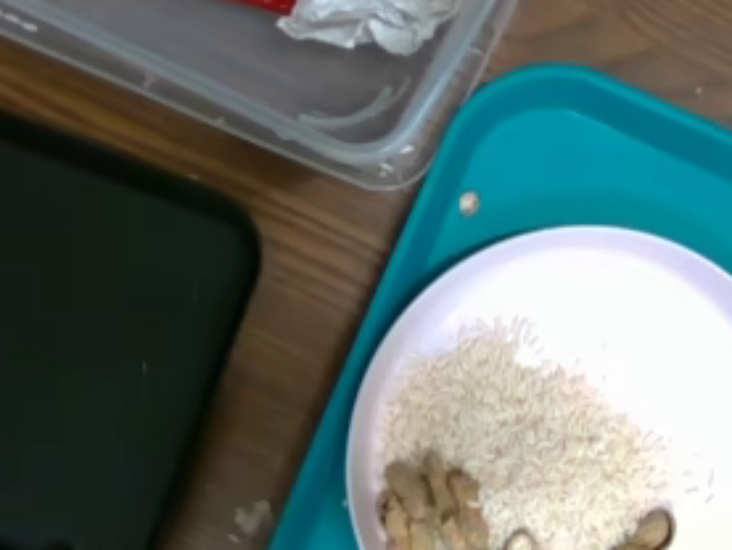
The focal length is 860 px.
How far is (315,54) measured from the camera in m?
0.348

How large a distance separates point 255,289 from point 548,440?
5.19 inches

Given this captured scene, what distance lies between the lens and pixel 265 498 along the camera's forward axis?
1.149ft

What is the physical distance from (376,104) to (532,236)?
3.20 inches

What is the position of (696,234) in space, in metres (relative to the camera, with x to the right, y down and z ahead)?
(0.137, -0.017, 0.344)

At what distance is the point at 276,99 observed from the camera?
0.350m

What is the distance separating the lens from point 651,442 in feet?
1.107

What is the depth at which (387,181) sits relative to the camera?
347mm

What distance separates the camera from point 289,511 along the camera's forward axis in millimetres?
338

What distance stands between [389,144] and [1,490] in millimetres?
217

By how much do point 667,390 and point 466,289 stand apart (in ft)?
0.303

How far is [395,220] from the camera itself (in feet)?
1.151

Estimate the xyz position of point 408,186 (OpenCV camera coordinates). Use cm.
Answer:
(1.8, -3.6, 35.1)

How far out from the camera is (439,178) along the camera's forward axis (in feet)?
1.101

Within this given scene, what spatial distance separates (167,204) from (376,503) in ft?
0.469

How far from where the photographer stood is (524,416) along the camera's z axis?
33.7 cm

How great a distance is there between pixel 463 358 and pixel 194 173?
13.0 cm

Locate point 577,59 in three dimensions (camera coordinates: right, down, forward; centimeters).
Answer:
(8.8, -8.9, 35.0)
